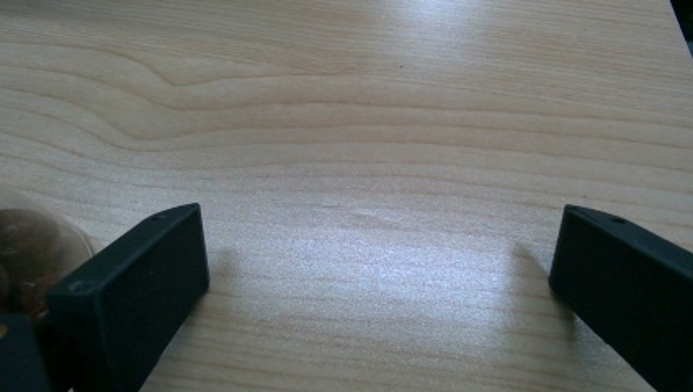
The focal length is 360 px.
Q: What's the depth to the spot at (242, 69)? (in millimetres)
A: 133
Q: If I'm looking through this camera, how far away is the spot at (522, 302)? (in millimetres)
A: 95
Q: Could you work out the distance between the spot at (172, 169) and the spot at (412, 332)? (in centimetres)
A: 8.8
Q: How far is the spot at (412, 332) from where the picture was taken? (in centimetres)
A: 9.2
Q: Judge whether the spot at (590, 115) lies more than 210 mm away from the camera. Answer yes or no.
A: No
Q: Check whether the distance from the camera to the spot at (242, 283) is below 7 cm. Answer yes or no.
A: No
